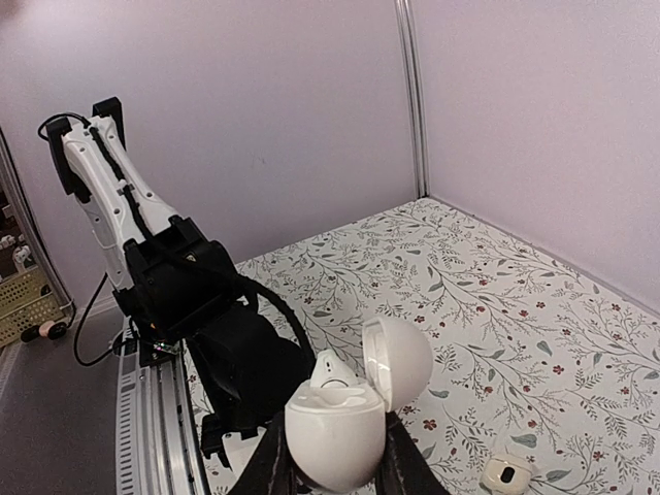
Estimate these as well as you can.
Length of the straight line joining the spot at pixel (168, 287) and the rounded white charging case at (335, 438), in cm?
20.9 cm
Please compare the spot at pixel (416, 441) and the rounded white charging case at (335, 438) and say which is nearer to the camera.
The rounded white charging case at (335, 438)
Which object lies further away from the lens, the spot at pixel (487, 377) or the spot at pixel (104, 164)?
The spot at pixel (487, 377)
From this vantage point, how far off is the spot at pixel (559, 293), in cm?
52.5 cm
